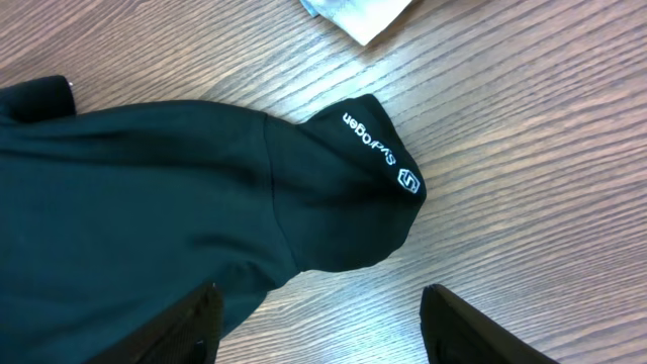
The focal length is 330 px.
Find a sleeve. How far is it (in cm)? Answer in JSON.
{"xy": [36, 100], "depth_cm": 27.0}
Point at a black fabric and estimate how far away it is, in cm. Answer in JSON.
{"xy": [167, 196], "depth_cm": 26.3}
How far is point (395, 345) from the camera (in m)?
0.269
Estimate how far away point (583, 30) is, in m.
0.218
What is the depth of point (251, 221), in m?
0.258
